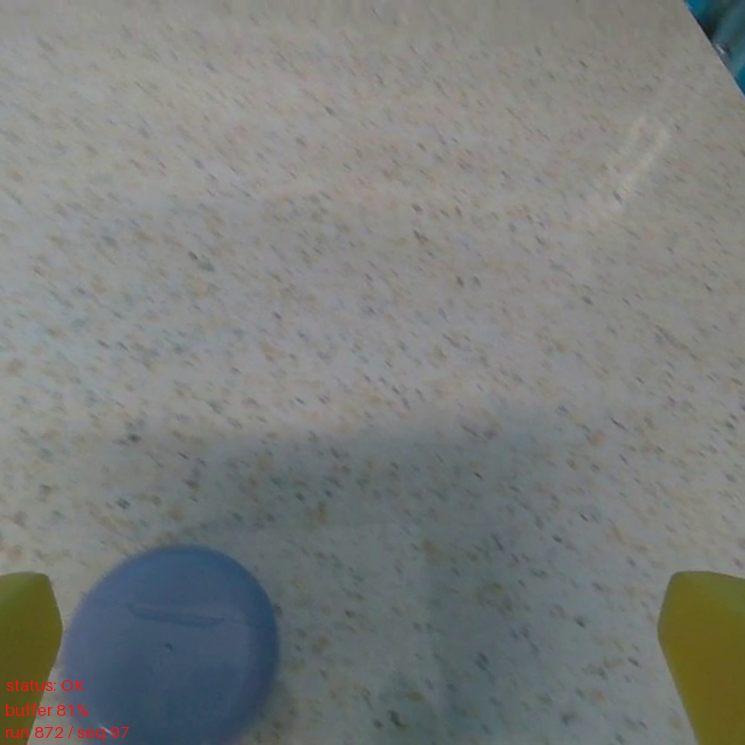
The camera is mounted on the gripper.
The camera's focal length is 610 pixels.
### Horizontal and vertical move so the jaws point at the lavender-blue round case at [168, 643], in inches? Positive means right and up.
[-1.6, -1.6]

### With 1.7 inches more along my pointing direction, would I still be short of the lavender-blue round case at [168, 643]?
no

